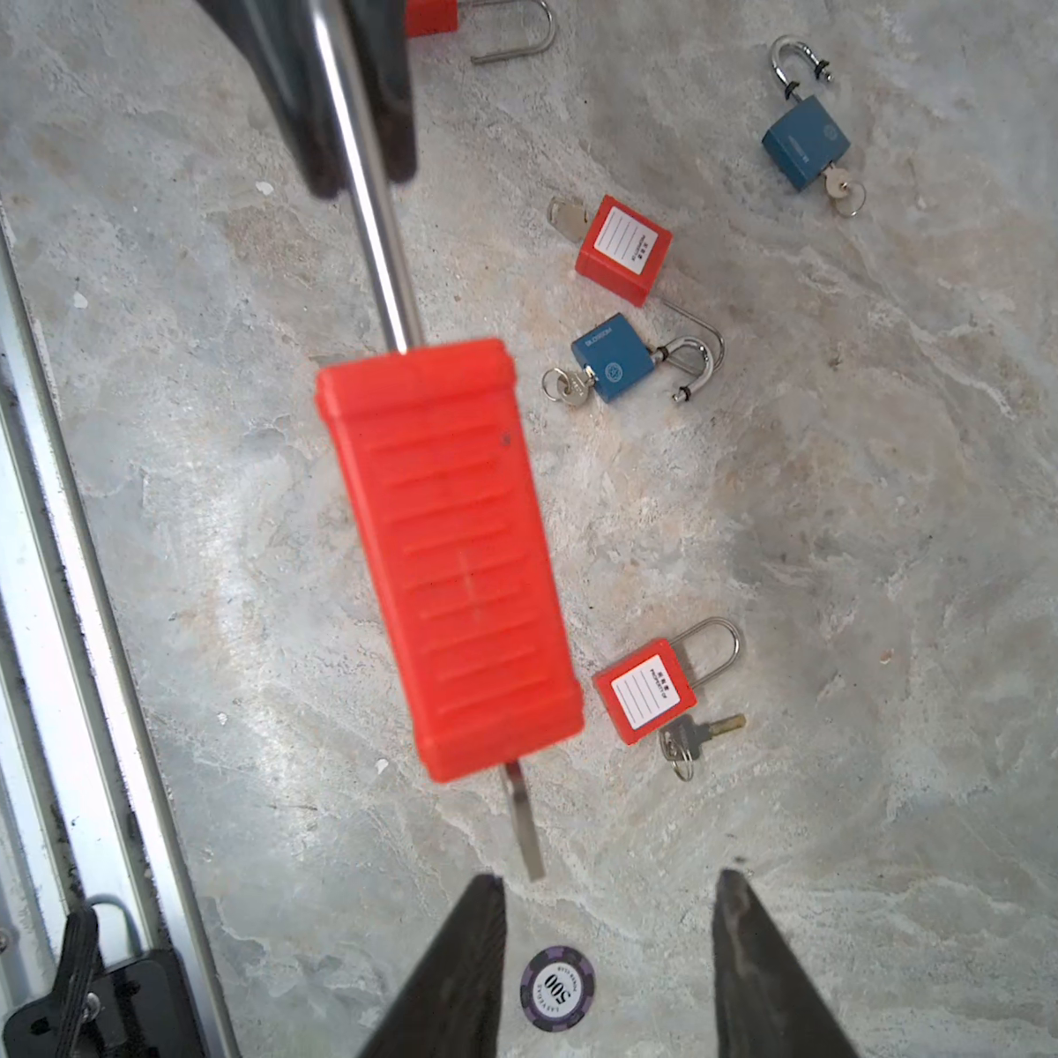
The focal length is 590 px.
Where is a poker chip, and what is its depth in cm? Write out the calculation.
Position in the image: (555, 988)
Edge pixels: (518, 988), (594, 988)
Apparent size = 594 - 518 = 76 px
Real size ≈ 4.1 cm
Distance from the camera = focal length * real size / apparent size = 590 * 4.1 / 76 = 31.8 cm
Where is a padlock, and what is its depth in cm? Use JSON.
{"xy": [450, 558], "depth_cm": 6.6}
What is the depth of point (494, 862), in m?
0.325
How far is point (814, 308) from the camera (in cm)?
38.5
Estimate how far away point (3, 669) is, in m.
0.293
